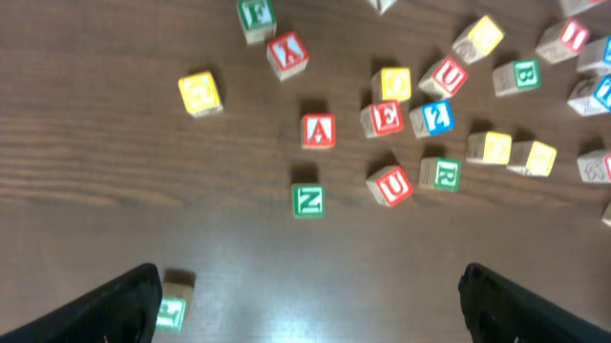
**gripper aperture needed for the cube (cm)? Just the number.**
3.3

**Find the depth of the cube. (in cm) Just the number.**
29.2

